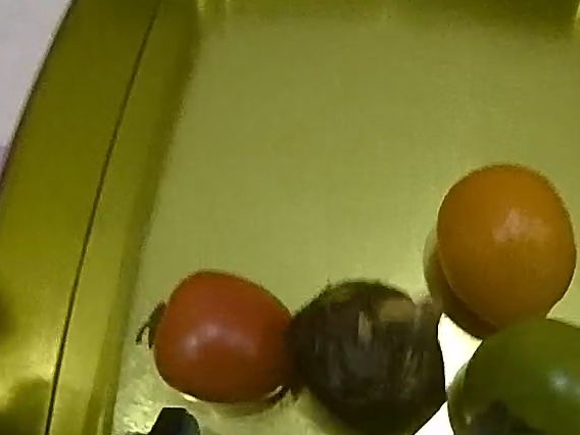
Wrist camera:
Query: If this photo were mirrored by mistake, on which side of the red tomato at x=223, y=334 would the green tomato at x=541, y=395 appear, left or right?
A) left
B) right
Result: A)
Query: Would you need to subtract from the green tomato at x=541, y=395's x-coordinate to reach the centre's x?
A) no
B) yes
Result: B)
